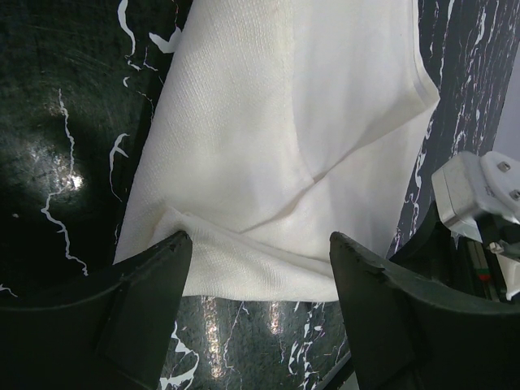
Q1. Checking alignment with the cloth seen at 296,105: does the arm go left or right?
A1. right

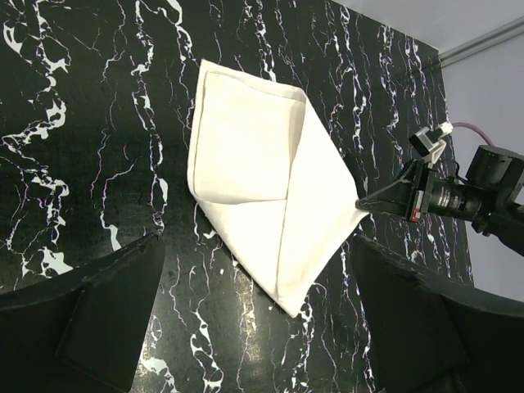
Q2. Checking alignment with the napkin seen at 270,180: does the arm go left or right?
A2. right

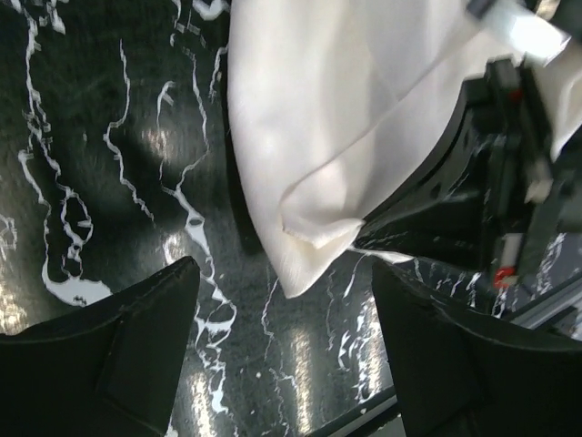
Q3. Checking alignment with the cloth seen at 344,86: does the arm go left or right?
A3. right

